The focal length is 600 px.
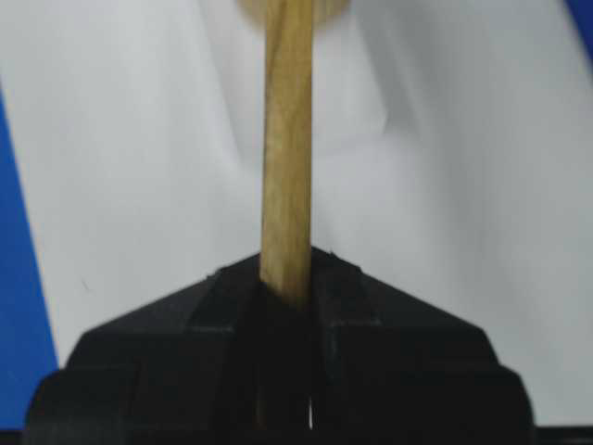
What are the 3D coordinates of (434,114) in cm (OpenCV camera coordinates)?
(5.5, -4.6, 23.5)

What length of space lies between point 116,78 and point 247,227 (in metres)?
0.083

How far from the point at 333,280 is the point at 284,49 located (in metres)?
0.050

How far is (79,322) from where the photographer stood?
0.747 feet

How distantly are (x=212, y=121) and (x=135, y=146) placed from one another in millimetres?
32

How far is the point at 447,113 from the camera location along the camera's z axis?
0.769 feet

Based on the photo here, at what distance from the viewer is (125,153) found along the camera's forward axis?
238mm

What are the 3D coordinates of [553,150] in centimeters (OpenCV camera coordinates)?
(9.9, -3.1, 22.9)

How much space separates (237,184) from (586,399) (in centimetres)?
14.8

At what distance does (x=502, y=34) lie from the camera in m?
0.240

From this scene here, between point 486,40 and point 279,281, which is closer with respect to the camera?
point 279,281

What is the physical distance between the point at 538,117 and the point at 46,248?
19.7cm

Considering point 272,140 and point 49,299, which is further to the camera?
point 49,299

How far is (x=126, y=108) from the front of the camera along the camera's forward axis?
0.242 meters

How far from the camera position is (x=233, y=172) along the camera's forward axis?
0.234 meters

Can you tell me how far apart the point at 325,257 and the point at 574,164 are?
0.143m

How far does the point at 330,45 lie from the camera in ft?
0.804

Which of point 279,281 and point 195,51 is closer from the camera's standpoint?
point 279,281

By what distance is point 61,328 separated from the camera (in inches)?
8.97

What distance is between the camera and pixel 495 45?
239 millimetres

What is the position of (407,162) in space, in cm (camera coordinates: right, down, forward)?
(4.4, -2.6, 23.2)
